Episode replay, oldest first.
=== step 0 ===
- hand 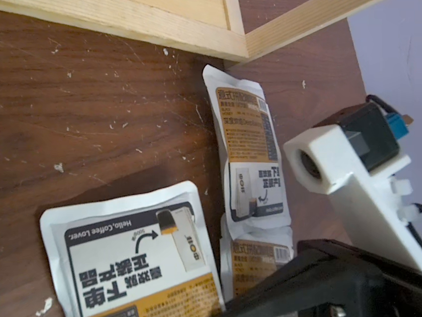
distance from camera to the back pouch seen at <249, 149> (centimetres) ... 26.6
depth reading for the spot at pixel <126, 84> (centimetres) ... 20.6
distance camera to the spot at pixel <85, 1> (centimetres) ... 16.2
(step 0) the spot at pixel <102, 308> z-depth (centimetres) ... 16.3
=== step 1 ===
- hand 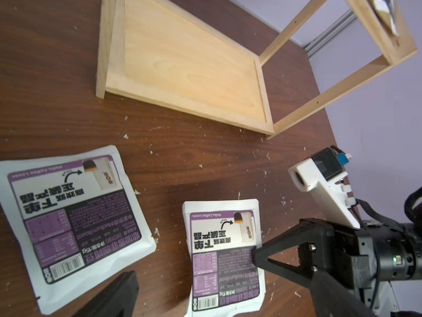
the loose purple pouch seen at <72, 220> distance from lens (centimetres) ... 17.4
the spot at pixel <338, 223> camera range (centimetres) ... 19.1
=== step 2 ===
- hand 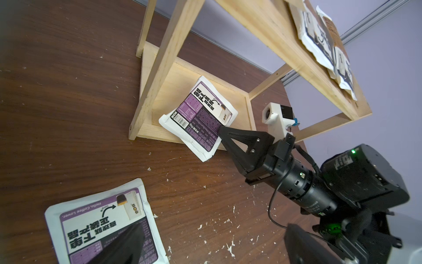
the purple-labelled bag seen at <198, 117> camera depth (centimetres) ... 23.0
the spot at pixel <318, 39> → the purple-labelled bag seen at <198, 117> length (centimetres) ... 17.1
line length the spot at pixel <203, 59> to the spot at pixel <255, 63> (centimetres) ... 30.1
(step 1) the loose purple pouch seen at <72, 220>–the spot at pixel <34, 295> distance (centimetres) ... 5.8
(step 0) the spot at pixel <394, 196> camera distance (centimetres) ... 20.8
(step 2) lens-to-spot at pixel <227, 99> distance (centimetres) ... 36.9
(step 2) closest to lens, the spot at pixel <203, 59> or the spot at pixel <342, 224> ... spot at pixel <342, 224>
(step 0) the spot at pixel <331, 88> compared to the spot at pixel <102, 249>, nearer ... spot at pixel <102, 249>
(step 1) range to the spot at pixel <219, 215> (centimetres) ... 20.6
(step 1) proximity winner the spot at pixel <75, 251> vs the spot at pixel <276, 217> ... spot at pixel <75, 251>
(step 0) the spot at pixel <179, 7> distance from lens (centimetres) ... 22.3
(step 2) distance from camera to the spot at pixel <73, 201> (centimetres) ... 17.0
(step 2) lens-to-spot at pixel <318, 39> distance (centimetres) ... 16.7
